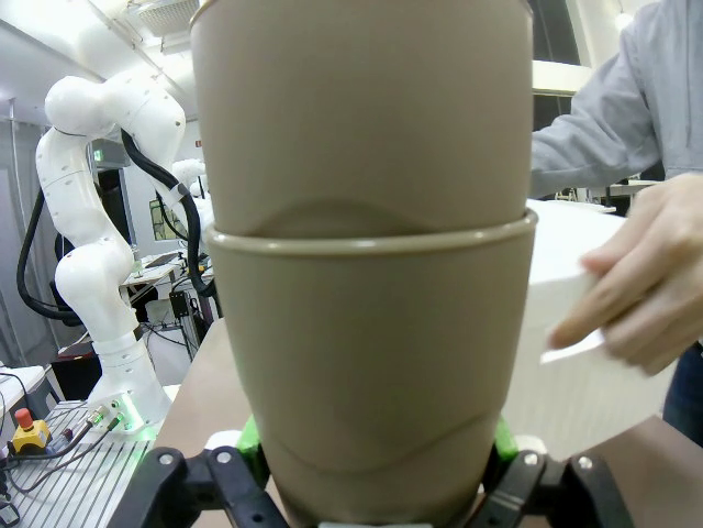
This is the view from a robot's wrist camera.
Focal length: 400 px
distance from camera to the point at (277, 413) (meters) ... 0.079
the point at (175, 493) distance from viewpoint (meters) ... 0.084
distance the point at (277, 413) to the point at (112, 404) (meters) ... 0.828
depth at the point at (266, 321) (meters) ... 0.070
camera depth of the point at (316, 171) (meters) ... 0.059
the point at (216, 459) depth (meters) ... 0.093
